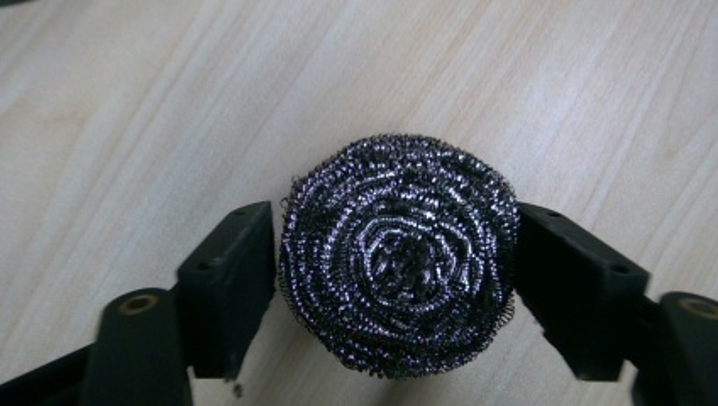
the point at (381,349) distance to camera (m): 0.08
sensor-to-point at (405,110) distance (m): 0.12
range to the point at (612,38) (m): 0.13
